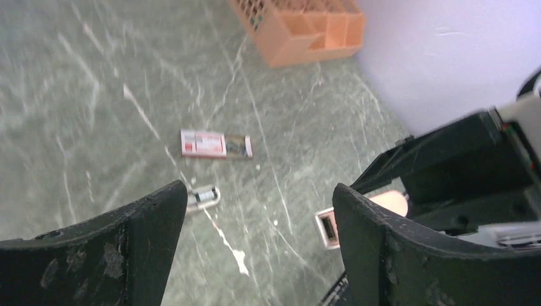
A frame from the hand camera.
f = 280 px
1. Is the distance from the camera to the spot at pixel (300, 152) greater than the distance to the spot at pixel (246, 171)? Reply YES or NO.
YES
